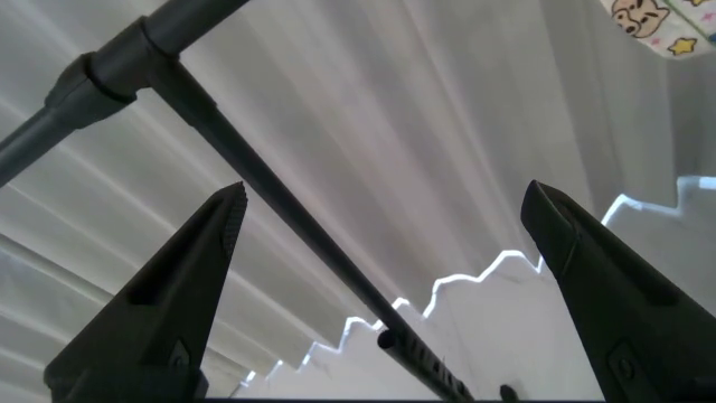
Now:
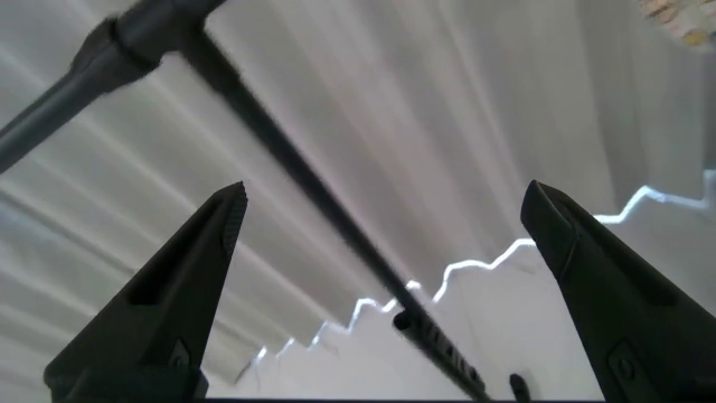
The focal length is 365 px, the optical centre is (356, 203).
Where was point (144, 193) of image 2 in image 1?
[127, 217]
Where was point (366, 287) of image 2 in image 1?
[353, 305]
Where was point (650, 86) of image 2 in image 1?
[620, 100]
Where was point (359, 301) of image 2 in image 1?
[349, 320]
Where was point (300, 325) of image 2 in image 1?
[288, 346]
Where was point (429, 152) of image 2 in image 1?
[412, 168]
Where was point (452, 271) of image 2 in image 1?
[440, 286]
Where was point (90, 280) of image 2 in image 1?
[70, 308]
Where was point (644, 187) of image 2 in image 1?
[622, 195]
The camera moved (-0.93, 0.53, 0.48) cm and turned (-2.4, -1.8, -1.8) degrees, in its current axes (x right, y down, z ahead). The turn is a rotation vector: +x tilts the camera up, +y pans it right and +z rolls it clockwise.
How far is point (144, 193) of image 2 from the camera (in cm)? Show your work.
In image 1: (127, 217)
Lens distortion: small
Without the rotation = (127, 217) rotated by (2.4, 1.8, 1.8) degrees = (143, 195)
Shift in y = 195 - 193 = 2 px, too small to triangulate
Depth by eye ≈ 98.4 cm
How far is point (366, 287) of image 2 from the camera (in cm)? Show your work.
In image 1: (353, 305)
Lens distortion: small
Without the rotation = (353, 305) rotated by (2.4, 1.8, 1.8) degrees = (362, 289)
Shift in x = 362 - 366 = -4 px, too small to triangulate
Depth by eye ≈ 138.1 cm
